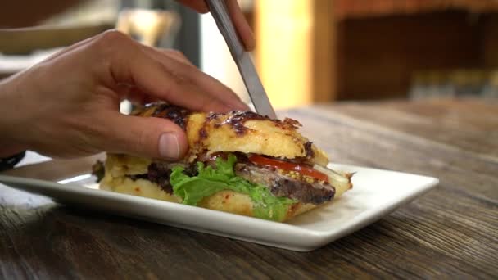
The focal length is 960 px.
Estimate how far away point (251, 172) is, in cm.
58.9
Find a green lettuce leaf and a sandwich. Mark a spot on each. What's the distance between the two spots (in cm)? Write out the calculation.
Green lettuce leaf: at (227, 182), depth ≈ 59.1 cm
Sandwich: at (231, 167), depth ≈ 59.2 cm
Offset across the image ≈ 0.9 cm
Depth offset = 59.2 − 59.1 = 0.1 cm
Distance = √(offset across the image² + depth offset²) = √(0.9² + 0.1²) = 0.9 cm
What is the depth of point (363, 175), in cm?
66.4
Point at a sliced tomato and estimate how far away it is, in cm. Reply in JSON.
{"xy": [288, 167], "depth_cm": 58.1}
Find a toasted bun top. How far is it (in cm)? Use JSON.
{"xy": [238, 133], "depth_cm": 58.6}
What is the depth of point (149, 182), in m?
0.639
